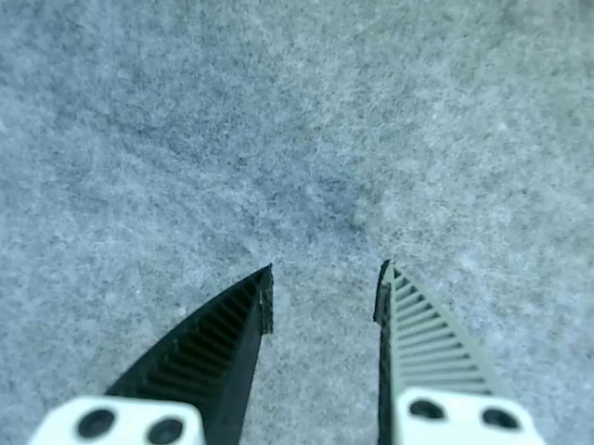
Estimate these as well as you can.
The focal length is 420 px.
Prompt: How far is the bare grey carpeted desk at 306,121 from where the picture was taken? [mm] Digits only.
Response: 130

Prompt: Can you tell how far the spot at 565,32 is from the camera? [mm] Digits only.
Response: 130

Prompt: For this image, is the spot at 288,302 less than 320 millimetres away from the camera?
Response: yes

